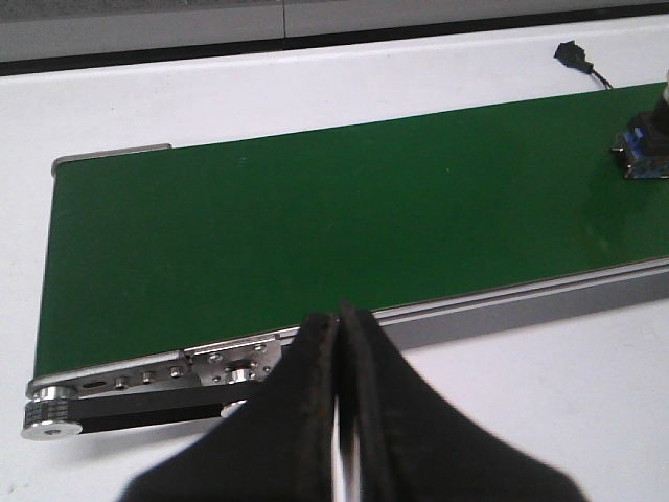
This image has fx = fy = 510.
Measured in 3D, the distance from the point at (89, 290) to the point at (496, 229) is ten inches.
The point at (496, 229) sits thirteen inches from the camera.
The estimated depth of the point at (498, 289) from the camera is twelve inches.
